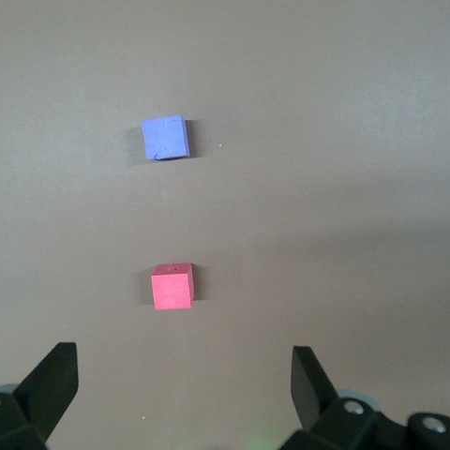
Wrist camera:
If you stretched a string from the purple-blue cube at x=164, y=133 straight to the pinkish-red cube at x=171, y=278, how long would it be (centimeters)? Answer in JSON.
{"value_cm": 22.6}
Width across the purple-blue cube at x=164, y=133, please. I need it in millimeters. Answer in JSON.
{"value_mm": 64}
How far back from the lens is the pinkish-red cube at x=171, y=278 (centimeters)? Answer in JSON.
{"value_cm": 58.4}
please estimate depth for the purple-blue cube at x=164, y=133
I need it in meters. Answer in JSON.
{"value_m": 0.543}
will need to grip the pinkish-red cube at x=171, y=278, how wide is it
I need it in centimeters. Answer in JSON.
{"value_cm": 6.4}
